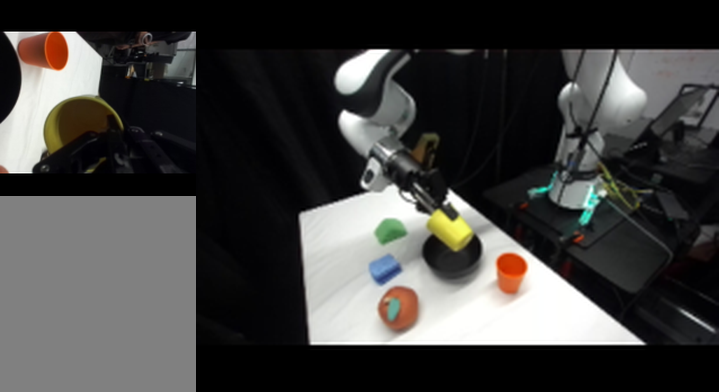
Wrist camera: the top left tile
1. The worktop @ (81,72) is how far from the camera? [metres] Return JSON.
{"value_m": 0.55}
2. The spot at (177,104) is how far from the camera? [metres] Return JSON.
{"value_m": 1.60}
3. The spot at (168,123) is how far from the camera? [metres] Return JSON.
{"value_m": 1.60}
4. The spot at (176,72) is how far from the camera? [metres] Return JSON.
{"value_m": 4.92}
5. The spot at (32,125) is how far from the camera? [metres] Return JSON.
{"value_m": 0.34}
